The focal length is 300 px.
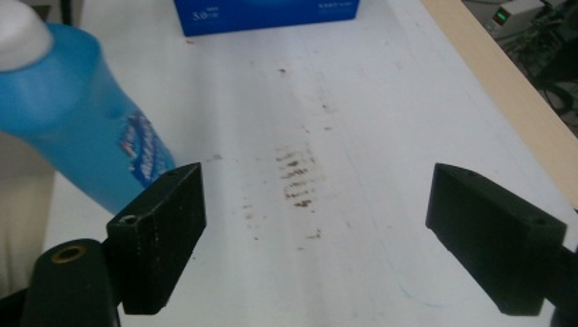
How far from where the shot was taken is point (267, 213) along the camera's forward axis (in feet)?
0.936

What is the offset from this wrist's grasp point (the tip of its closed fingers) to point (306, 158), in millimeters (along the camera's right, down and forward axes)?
(10, -11, 204)

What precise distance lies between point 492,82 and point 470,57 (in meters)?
0.048

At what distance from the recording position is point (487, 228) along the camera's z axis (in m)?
0.075

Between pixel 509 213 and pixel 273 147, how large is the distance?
0.863 feet

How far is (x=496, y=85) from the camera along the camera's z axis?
383mm

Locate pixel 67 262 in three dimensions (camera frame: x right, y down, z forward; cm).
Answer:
(-4.5, 2.0, 6.0)

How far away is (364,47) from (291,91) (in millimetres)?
132

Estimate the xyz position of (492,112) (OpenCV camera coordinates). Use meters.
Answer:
(0.248, -0.062, 0.357)

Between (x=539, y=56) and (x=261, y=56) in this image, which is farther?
(x=539, y=56)

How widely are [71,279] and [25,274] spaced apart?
48.7cm

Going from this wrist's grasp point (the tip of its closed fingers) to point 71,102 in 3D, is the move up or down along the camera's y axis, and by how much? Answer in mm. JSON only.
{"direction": "up", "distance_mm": 37}

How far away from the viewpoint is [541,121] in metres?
0.364

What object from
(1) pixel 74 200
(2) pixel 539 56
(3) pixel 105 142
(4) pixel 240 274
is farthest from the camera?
(2) pixel 539 56

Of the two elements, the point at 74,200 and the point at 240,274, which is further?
the point at 74,200

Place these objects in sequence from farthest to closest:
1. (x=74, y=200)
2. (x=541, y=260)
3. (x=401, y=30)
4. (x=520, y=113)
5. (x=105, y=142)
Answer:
(x=401, y=30) → (x=520, y=113) → (x=74, y=200) → (x=105, y=142) → (x=541, y=260)

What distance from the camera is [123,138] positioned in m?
0.191

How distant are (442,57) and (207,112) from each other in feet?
1.046

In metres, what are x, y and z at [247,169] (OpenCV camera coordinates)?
(-0.042, 0.007, 0.307)

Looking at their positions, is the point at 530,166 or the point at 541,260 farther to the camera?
the point at 530,166

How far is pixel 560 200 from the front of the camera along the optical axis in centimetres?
30.2

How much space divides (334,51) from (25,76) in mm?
341

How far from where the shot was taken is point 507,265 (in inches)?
2.74

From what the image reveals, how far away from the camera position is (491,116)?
1.159 feet

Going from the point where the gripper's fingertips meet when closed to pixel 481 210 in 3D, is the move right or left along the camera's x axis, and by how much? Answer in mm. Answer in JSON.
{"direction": "right", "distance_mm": 42}

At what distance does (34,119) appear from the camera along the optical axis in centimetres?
13.9

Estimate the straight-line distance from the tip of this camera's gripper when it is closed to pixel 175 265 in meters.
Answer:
0.055
